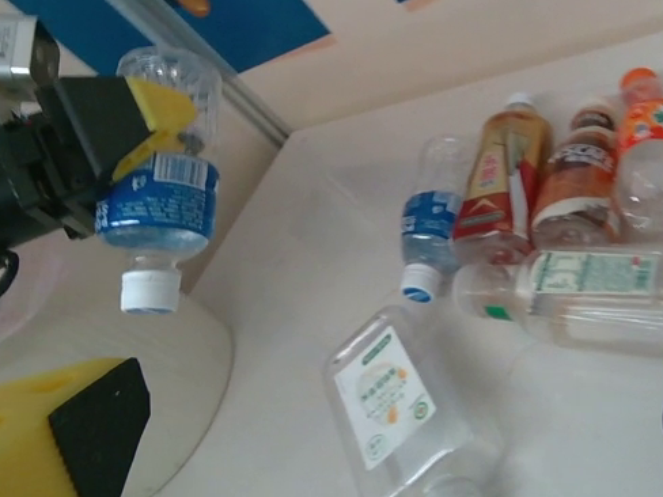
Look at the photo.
> Distance of the blue label at (156, 196) from the gripper fingertips, in inches? Tell me briefly.
It measures 9.4 inches.
> How far off are the gripper fingertips from the white label at (387, 405), in inches? Tell me briefly.
That's about 11.2 inches.
